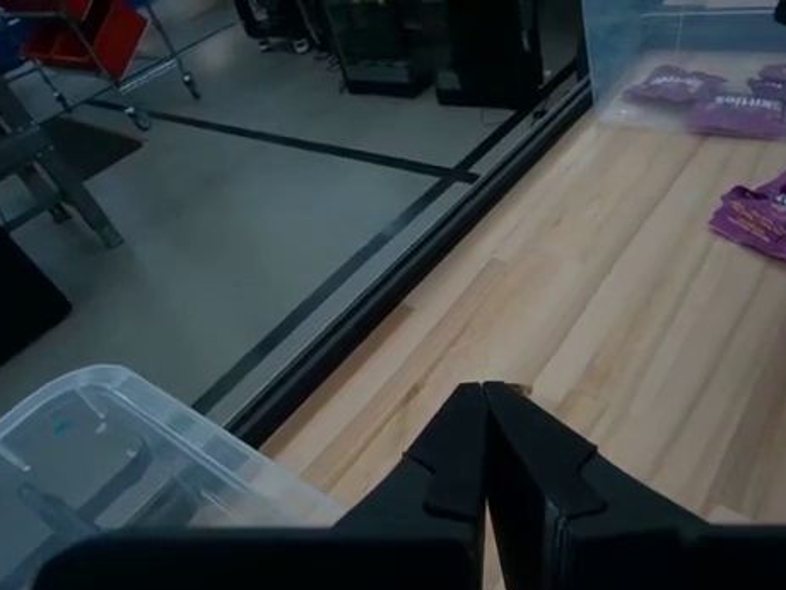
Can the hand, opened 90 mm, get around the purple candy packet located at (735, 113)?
yes
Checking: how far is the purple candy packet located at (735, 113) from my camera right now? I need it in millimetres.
485
